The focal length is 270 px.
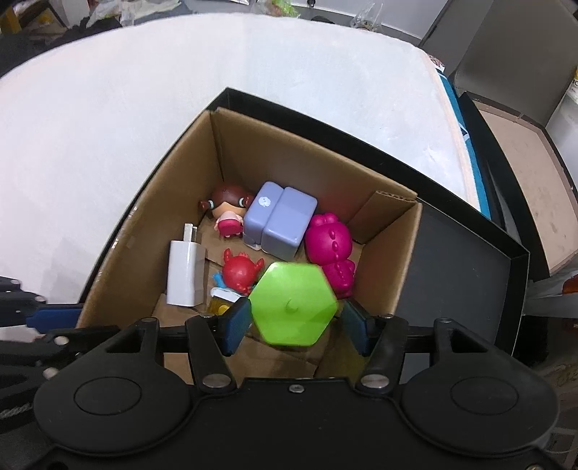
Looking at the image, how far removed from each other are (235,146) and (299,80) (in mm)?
194

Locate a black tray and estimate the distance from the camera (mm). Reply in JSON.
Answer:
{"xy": [469, 253], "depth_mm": 281}

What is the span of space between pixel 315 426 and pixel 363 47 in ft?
1.615

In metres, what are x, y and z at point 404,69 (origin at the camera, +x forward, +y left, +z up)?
(0.358, -0.178, 0.282)

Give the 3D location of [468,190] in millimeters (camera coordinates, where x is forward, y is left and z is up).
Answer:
(308, -232, 67)

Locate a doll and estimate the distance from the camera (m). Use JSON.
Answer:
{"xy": [227, 209], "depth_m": 0.216}

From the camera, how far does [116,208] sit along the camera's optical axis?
0.234 m

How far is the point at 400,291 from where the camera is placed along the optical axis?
0.146 meters

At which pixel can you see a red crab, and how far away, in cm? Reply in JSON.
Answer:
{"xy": [240, 272], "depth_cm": 20.4}

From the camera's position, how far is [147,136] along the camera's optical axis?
26.1 centimetres

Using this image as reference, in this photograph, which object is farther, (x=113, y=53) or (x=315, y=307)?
(x=113, y=53)

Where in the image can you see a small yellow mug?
(220, 306)

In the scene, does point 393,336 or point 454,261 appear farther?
point 454,261

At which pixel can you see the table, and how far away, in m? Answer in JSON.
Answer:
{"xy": [108, 108], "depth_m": 0.262}

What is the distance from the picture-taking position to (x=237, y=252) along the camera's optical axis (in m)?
0.232

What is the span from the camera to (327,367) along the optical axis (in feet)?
0.626

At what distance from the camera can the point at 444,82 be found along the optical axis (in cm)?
37.9

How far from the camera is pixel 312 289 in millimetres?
179

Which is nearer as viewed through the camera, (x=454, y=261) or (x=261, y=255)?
(x=261, y=255)

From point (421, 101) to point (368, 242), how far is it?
26.6 centimetres

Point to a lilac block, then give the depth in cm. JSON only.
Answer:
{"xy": [280, 224], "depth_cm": 20.0}

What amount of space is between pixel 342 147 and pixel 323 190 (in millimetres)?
101

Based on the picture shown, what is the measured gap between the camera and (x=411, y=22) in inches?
40.21
